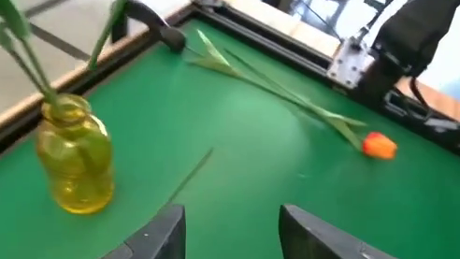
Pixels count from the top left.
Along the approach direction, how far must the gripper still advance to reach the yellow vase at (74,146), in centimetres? 14.4 cm
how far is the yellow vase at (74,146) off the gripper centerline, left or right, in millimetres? 119 mm left
